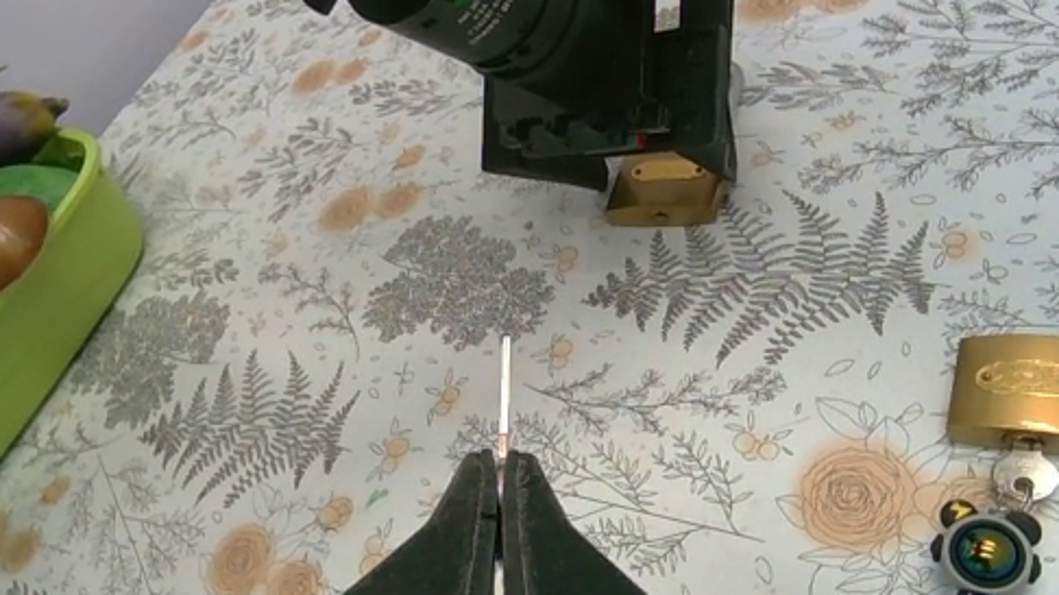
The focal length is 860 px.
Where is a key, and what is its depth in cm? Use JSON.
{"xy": [1025, 478], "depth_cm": 28.7}
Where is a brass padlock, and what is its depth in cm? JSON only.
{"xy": [1025, 386], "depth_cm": 29.6}
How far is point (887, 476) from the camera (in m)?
0.32
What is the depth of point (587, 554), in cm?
9.8
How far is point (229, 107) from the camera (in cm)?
70.8
